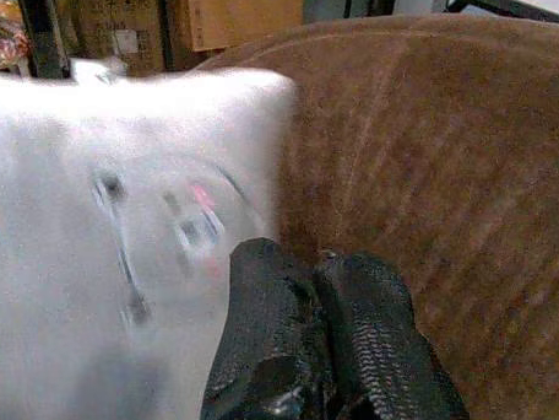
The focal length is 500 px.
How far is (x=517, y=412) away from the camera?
1.328 ft

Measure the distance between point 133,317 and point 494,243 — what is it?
0.35 m

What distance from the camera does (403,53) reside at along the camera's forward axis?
1.844 ft

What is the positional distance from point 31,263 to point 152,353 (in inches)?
2.42

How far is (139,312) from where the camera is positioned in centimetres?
20.4

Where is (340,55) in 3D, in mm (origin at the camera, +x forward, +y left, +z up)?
(594, -72, 183)

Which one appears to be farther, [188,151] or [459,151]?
[459,151]

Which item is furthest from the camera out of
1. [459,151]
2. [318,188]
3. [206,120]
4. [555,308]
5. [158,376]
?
[318,188]

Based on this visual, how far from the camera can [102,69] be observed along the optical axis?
0.894 feet

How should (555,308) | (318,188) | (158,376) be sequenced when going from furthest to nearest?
1. (318,188)
2. (555,308)
3. (158,376)

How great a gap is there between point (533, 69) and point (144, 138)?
1.300 ft

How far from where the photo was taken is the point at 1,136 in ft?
0.69

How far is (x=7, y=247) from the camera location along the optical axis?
200 millimetres

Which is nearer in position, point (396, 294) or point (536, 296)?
point (396, 294)

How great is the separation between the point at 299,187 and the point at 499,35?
0.905 ft

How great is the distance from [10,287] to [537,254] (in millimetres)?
392

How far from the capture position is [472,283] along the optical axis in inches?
18.17

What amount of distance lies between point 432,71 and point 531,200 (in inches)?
7.19

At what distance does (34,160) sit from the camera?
0.695ft

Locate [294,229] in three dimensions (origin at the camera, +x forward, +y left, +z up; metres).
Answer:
(0.650, -0.020, -0.025)

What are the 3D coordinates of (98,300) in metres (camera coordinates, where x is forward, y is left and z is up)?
(0.201, 0.074, -0.037)

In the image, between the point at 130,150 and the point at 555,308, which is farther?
the point at 555,308

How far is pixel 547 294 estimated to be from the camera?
1.317ft
